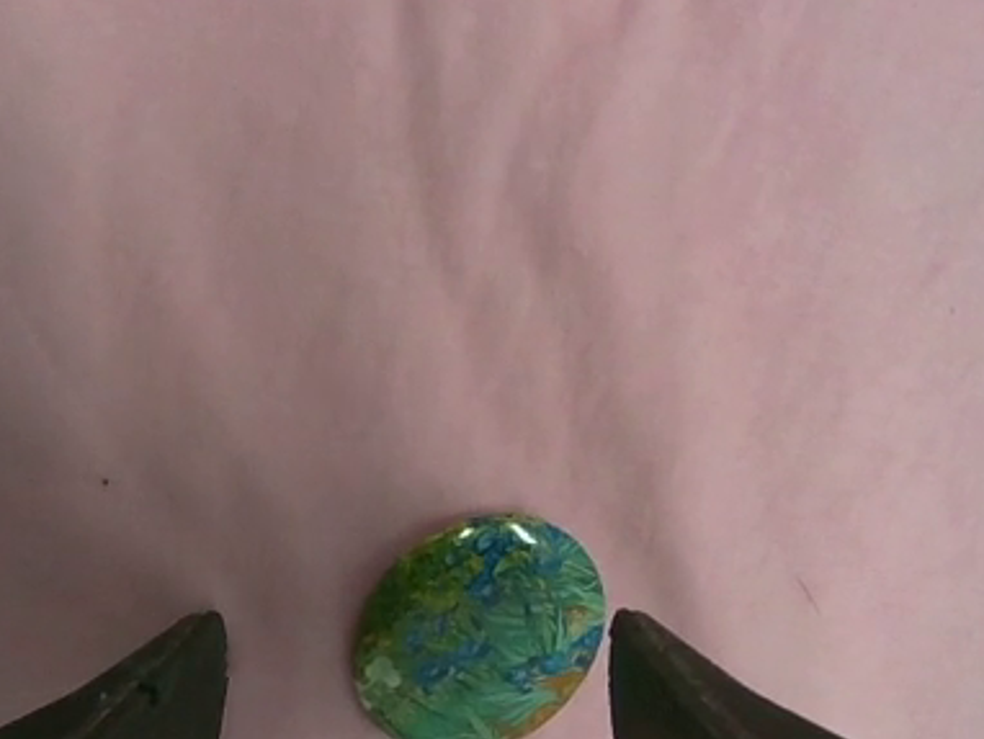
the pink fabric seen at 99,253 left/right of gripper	Left.
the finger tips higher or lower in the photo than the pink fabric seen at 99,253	Lower.
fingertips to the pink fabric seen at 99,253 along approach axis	0.03 m.
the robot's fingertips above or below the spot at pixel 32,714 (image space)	Above.
